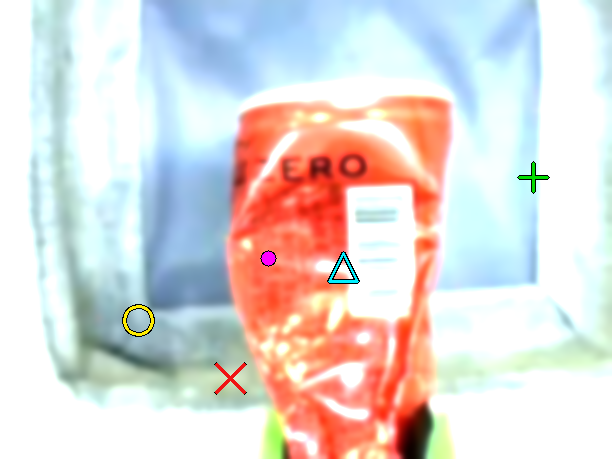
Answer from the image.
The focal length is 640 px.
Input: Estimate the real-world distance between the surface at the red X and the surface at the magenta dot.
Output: about 178 millimeters
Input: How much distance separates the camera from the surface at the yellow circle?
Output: about 307 millimeters
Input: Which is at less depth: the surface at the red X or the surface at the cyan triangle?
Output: the surface at the cyan triangle
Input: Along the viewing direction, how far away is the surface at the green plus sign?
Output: about 326 millimeters
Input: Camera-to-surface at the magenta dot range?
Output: about 131 millimeters
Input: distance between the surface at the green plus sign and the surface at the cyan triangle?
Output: about 230 millimeters
